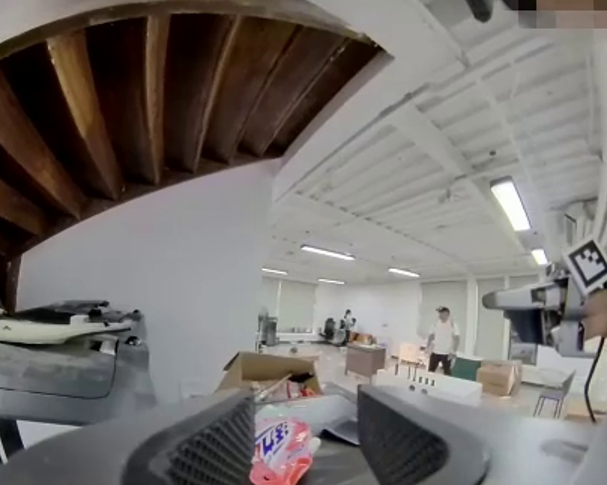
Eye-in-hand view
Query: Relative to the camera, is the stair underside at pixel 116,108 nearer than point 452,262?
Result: yes
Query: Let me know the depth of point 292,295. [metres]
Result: 5.88 metres
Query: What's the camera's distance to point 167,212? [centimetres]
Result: 142 centimetres
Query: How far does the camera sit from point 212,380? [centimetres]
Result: 136 centimetres
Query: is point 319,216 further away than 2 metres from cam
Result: yes
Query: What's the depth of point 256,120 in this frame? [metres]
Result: 1.42 metres
